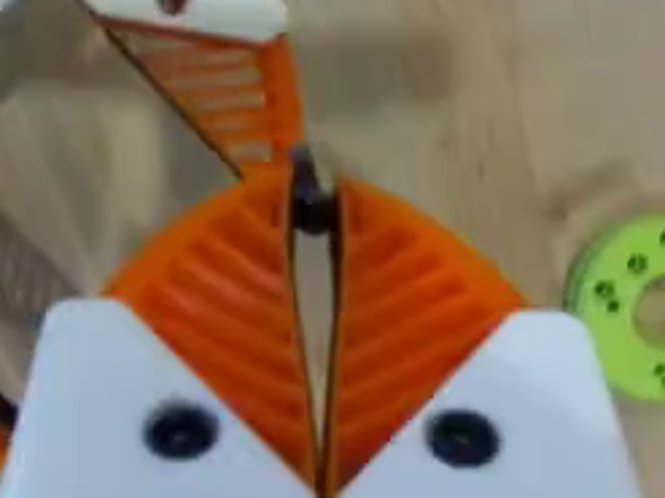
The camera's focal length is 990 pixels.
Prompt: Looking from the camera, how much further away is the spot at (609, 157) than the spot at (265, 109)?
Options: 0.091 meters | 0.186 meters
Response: 0.186 meters

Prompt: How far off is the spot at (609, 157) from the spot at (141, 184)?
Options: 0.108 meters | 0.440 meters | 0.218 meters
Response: 0.218 meters

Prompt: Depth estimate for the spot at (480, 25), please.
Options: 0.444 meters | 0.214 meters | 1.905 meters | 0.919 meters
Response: 0.444 meters

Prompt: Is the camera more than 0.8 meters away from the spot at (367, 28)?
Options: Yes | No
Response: No

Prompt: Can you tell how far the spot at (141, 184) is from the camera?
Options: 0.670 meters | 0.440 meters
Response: 0.440 meters

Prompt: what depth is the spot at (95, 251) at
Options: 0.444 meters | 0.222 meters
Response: 0.444 meters

